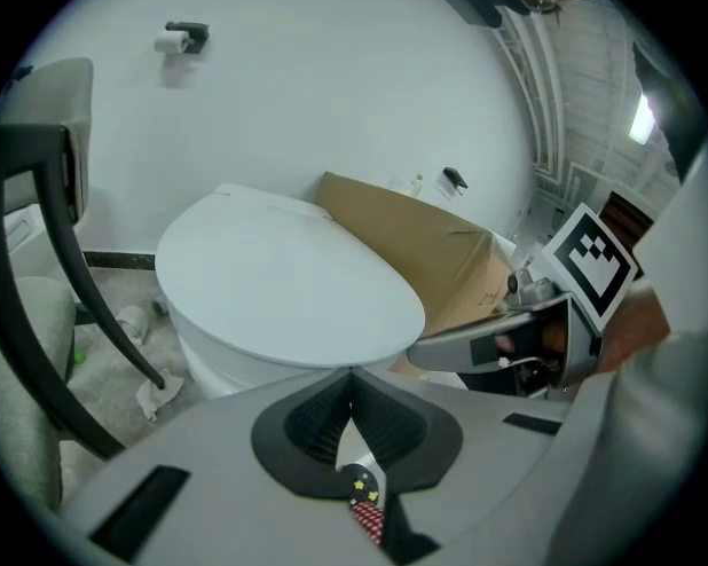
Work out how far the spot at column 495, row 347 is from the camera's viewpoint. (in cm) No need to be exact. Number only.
10

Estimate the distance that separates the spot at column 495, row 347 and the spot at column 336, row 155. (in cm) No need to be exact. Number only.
96

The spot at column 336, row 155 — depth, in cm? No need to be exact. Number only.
75

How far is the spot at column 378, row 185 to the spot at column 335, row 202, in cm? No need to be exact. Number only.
47

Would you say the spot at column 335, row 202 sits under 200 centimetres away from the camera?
yes

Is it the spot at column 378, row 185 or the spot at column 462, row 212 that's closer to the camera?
spot at column 378, row 185

